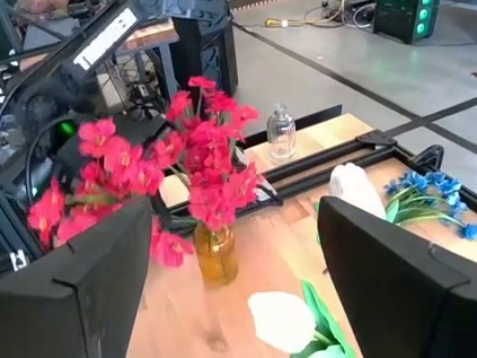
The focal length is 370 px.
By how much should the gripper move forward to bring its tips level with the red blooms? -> 28.8 cm.
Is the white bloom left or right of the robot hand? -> Right.
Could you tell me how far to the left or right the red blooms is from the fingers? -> 0.9 cm left.
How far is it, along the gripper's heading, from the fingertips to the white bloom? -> 7.4 cm.
